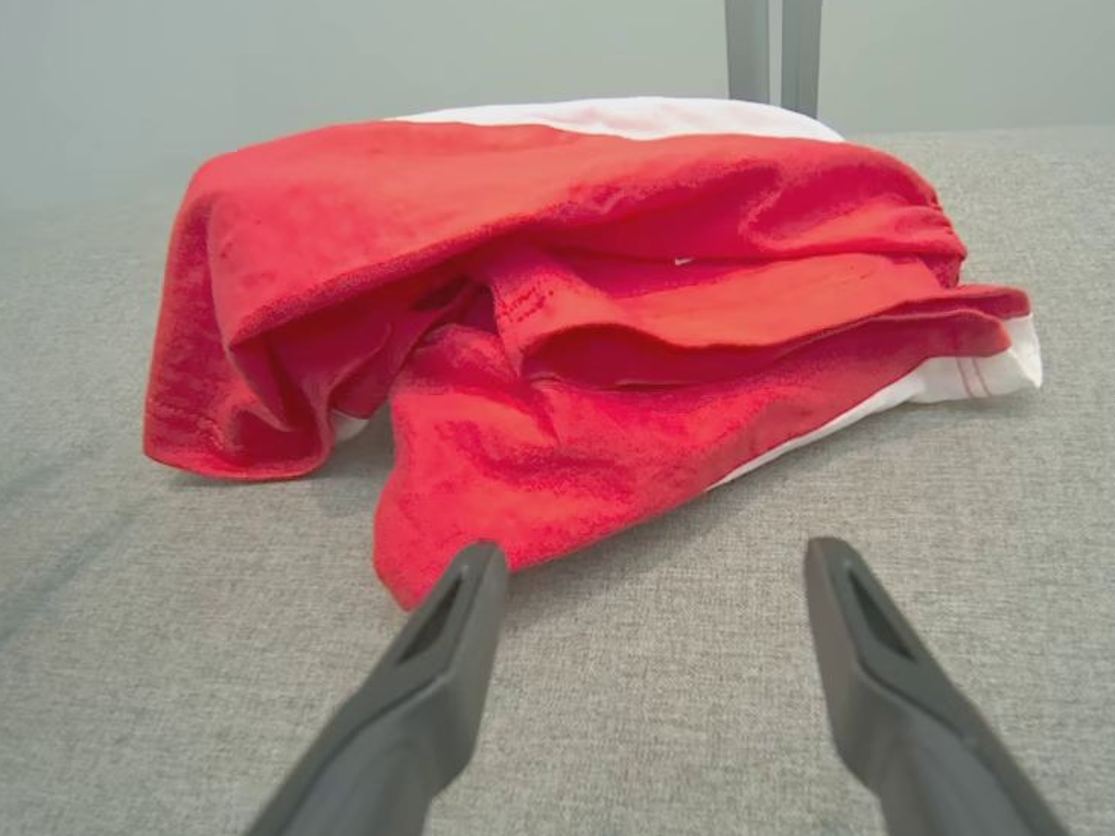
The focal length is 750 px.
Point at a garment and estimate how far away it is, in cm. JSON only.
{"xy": [566, 291], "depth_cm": 17.9}
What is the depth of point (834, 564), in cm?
9.9
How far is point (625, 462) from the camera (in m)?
0.182
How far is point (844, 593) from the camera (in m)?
0.095
